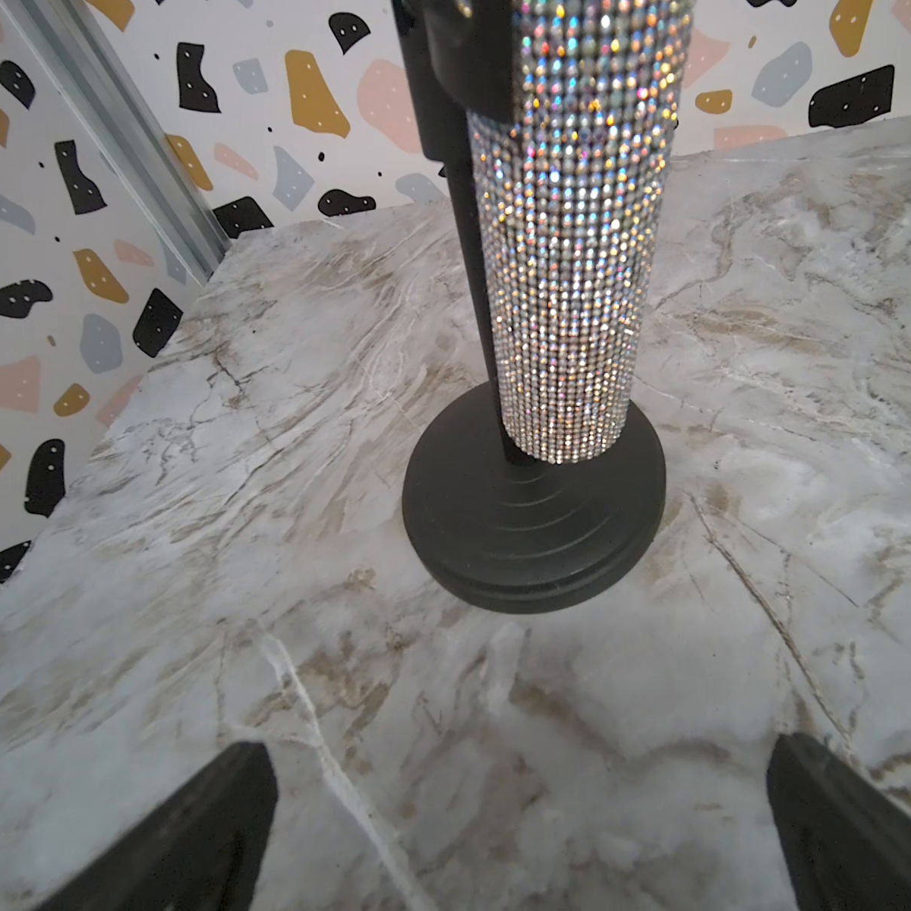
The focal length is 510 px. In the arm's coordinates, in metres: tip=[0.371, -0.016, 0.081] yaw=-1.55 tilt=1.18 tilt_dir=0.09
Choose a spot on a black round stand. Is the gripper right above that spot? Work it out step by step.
Black round stand: at (532, 512)
Where the gripper would land: (560, 819)
Error right in the image ~ -0.004 m
Error up in the image ~ 0.087 m
Image right, in the arm's axes = (cos(yaw), sin(yaw)) = (cos(-1.55), sin(-1.55)) = (0.021, -1.000)
Image up, in the arm's axes = (-sin(yaw), cos(yaw)) = (1.000, 0.021)
Move = error right * image right + error up * image up = -0.004 * (0.021, -1.000) + 0.087 * (1.000, 0.021) = (0.087, 0.006) m
Goal = tip + move = (0.371, -0.016) + (0.087, 0.006) = (0.458, -0.010) m
Distance to move = sqrt(0.087**2 + 0.006**2) = 0.087 m
Lined up (within 0.02 m)? 0.087 >= 0.02, so no
